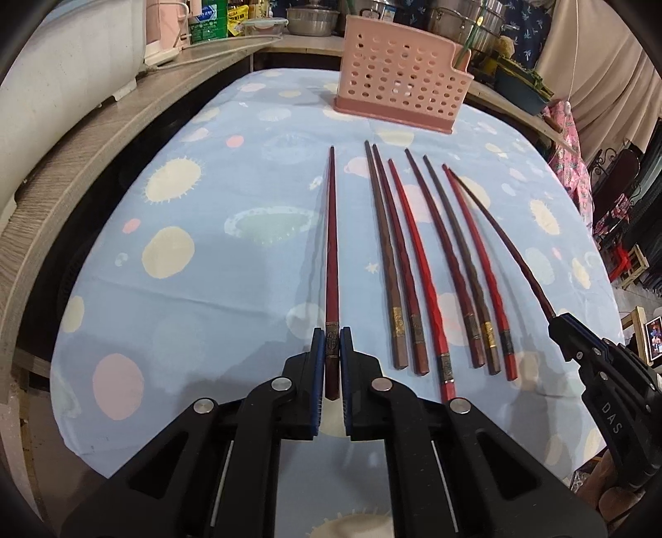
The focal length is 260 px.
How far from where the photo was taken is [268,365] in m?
0.138

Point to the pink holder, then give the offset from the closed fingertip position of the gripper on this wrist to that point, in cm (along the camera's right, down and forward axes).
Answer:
[399, 75], offset (8.8, -28.7, 12.3)

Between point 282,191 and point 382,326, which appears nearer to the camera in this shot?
point 382,326

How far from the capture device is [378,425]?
0.206 ft

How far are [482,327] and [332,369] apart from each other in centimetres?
12.2

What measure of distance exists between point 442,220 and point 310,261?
0.408 feet

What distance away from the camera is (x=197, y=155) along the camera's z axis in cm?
22.8

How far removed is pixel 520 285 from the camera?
19.0 cm

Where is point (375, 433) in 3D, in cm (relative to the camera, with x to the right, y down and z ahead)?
(1.3, 4.9, 6.4)

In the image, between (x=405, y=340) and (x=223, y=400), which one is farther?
(x=405, y=340)

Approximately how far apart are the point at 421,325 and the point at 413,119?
0.987ft

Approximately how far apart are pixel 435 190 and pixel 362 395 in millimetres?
225

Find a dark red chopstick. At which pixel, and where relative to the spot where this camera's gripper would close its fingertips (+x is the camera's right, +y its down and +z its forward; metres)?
(331, 232), offset (0.000, -0.061, 0.056)

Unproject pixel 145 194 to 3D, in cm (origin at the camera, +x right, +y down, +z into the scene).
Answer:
(-18.5, -7.3, 19.4)

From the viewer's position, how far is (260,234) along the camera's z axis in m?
0.185

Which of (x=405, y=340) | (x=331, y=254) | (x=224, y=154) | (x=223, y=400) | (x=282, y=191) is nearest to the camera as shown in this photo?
(x=223, y=400)

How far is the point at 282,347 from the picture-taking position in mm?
145

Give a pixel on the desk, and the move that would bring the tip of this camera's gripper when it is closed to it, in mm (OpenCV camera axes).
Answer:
(186, 289), offset (-100, -20, 24)

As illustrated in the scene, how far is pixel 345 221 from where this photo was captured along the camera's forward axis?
20.0 centimetres

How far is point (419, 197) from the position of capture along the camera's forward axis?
22.8cm
